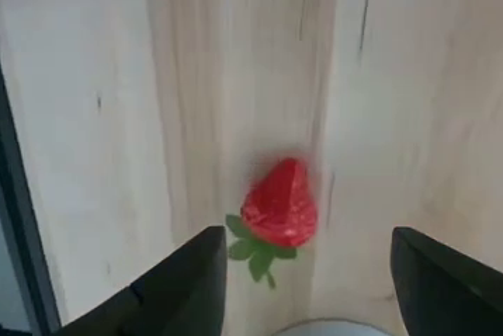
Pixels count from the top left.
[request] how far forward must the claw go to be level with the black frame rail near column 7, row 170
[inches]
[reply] Estimated 4.2 in.
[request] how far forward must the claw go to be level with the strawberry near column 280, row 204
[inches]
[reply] Estimated 2.8 in.
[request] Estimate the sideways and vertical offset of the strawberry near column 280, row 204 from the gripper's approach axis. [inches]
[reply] Move the gripper 0.4 in to the left and 0.9 in down.
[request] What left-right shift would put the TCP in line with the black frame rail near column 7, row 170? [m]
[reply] About 0.141 m to the left, I think.
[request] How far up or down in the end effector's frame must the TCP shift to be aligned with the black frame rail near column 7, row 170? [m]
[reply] Move the gripper 0.022 m down.
